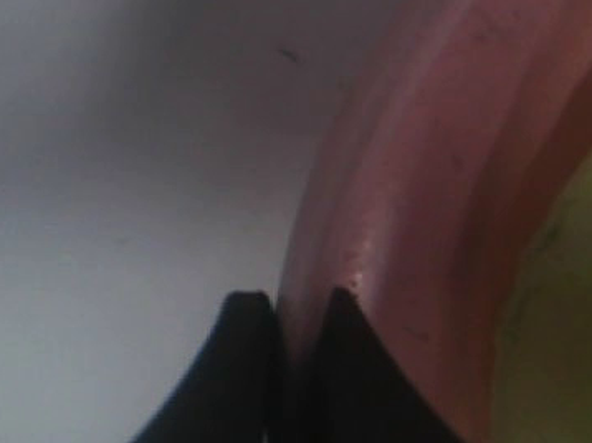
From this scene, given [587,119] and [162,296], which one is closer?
[587,119]

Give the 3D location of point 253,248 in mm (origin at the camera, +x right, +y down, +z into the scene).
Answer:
(-10, 6, 197)

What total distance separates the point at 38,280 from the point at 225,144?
5.0 centimetres

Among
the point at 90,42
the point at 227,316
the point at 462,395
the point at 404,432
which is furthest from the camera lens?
the point at 90,42

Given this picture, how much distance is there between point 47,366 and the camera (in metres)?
0.19

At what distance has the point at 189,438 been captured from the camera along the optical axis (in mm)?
81

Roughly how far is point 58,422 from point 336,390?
129 millimetres

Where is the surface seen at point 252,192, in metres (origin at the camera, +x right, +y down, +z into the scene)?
(-0.010, -0.007, 0.189)

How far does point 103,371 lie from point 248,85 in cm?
7.6

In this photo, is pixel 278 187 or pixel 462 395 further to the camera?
pixel 278 187

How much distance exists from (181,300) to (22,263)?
1.49 inches

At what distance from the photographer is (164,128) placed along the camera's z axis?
17.3cm

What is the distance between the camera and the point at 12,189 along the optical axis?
16.8 cm

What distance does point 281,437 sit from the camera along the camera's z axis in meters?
0.11

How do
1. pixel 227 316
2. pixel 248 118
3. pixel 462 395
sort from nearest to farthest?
pixel 227 316, pixel 462 395, pixel 248 118

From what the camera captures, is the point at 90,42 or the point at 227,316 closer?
the point at 227,316

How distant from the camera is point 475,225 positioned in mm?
129

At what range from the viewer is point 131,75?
16.5 centimetres

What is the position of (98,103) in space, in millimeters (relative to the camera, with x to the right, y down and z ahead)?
(-40, -24, 166)

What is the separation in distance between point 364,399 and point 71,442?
5.31 inches

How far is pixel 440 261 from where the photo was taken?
0.13 metres

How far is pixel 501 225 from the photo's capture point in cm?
13.0

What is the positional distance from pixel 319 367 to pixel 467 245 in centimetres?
4.3
